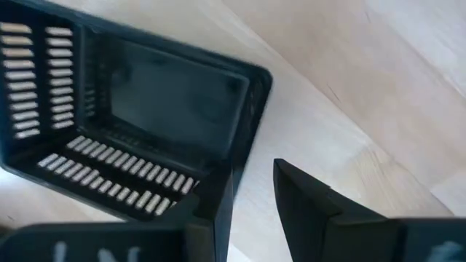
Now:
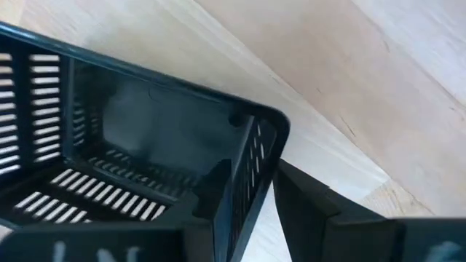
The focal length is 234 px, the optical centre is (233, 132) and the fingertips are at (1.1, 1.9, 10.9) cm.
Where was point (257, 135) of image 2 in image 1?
[250, 99]
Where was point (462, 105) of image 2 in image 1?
[435, 69]
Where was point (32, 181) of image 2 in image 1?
[50, 145]
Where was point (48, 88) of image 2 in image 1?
[63, 60]
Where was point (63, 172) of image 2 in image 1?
[77, 138]
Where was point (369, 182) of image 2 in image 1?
[353, 144]
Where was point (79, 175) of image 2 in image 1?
[91, 142]
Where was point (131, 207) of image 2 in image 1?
[138, 169]
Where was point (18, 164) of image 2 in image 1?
[38, 128]
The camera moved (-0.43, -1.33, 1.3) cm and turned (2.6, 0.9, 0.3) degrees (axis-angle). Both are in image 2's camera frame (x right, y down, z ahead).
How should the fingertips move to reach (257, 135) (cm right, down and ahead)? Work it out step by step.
In image 1: (250, 99)
Lens distortion: small
Corrected for the turn = (250, 99) rotated by (-2.6, -0.9, -0.3) degrees = (246, 110)
Shift in y = 110 - 135 = -25 px
Pixels from centre = 110 - 132 = -22 px
Depth = (focal length * move down - pixels from centre * move ahead) / shift = (234 * (-1.33) - (-22) * 1.3) / (-25) = (-311.22 - (-28.6)) / (-25) = -282.62 / (-25) = 11.3 cm
Right of the camera = (x - centre x) * depth / focal length = (257 - 233) * 11.3 / 234 = 1.2 cm
Down from the camera = (y - centre y) * depth / focal length = (135 - 132) * 11.3 / 234 = 0.1 cm
Offset = (right, down, depth) - fingertips = (1.2, 0.1, 11.3) - (1.1, 1.9, 10.9) = (0.1, -1.8, 0.4) cm
Would closing now pinch that exact spot? maybe
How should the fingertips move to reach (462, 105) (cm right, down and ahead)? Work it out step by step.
In image 1: (435, 69)
Lens distortion: small
Corrected for the turn = (435, 69) rotated by (-2.6, -0.9, -0.3) degrees = (426, 80)
Shift in x = 426 - 462 = -36 px
Pixels from centre = 426 - 233 = 193 px
Depth = (focal length * move right - pixels from centre * move ahead) / shift = (234 * (-0.43) - 193 * 1.3) / (-36) = (-100.62 - 250.9) / (-36) = -351.52 / (-36) = 9.8 cm
Right of the camera = (x - centre x) * depth / focal length = (462 - 233) * 9.8 / 234 = 9.6 cm
Down from the camera = (y - centre y) * depth / focal length = (105 - 132) * 9.8 / 234 = -1.1 cm
Offset = (right, down, depth) - fingertips = (9.6, -1.1, 9.8) - (1.1, 1.9, 10.9) = (8.5, -3.0, -1.1) cm
Would closing now pinch that exact spot? no
